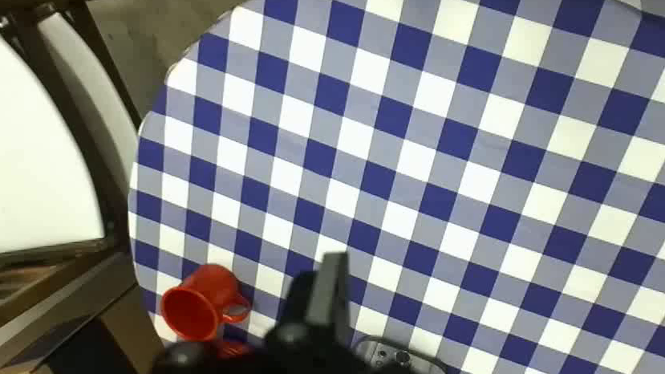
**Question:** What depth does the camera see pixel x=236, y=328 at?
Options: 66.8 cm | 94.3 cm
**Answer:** 94.3 cm

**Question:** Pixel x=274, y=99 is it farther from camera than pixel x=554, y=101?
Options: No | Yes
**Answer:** Yes

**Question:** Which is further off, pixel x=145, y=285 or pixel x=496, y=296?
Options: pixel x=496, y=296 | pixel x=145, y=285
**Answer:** pixel x=145, y=285

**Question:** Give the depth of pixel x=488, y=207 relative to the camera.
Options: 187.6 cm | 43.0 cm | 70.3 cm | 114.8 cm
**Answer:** 70.3 cm

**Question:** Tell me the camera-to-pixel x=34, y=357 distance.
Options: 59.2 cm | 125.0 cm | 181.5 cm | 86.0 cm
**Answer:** 125.0 cm

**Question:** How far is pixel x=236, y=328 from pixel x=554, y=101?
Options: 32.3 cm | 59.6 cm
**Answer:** 59.6 cm

